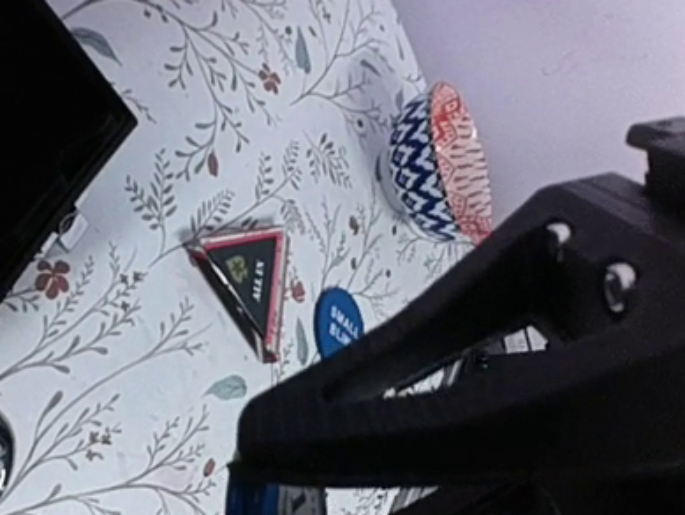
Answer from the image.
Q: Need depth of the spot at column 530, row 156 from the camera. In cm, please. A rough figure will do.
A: 59 centimetres.
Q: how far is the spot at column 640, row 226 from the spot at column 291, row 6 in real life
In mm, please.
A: 317 millimetres.
